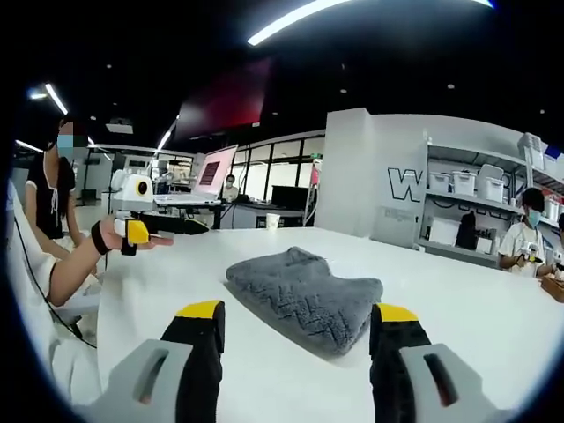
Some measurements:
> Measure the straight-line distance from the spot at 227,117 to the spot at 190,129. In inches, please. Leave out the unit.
10.6
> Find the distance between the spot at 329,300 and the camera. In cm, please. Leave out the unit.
22.3
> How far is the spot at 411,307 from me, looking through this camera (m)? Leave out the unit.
0.289
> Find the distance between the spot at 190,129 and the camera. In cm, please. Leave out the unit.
74.7
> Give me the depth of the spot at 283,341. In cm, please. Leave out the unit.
20.1
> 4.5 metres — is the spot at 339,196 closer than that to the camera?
yes
